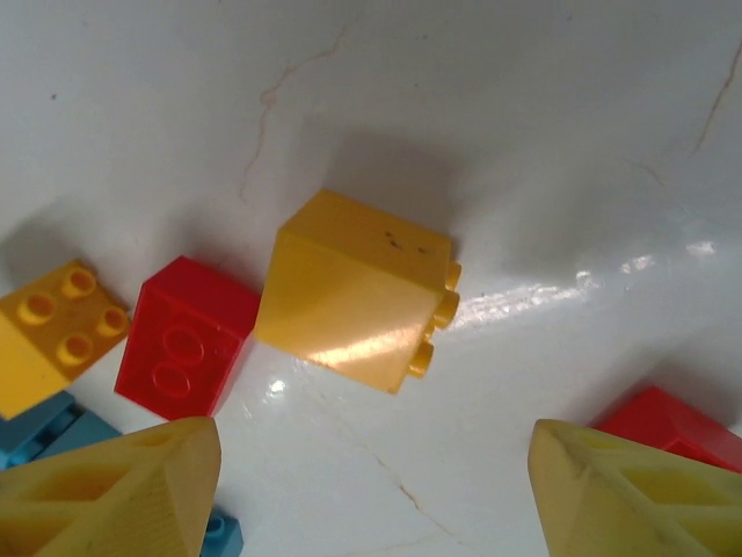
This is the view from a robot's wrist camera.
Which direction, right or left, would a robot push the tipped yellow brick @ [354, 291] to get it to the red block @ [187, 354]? Left.
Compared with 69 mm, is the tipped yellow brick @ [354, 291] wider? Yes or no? No.
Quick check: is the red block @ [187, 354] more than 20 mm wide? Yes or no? Yes.
